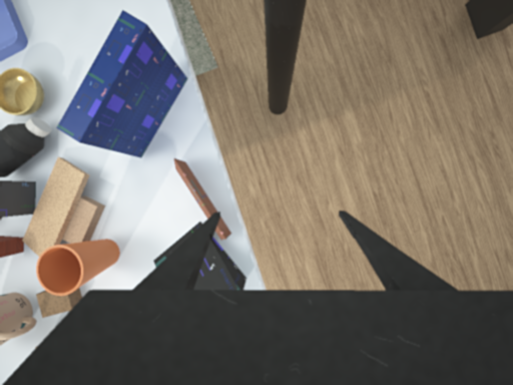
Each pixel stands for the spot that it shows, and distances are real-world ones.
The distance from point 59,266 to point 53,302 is 3.9 inches.
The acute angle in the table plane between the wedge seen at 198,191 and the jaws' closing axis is 58°.
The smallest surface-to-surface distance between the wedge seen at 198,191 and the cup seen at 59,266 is 6.5 inches.
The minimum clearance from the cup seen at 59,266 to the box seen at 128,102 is 5.8 inches.
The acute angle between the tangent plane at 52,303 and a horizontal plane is 0°.
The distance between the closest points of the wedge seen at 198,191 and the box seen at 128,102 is 2.5 inches.
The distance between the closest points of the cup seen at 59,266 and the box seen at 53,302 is 1.9 inches.
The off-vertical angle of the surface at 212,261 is 64°.
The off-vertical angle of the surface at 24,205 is 0°.
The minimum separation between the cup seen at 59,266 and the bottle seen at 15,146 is 7.2 inches.
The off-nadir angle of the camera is 4°.
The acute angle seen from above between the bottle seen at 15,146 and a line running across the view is 35°.
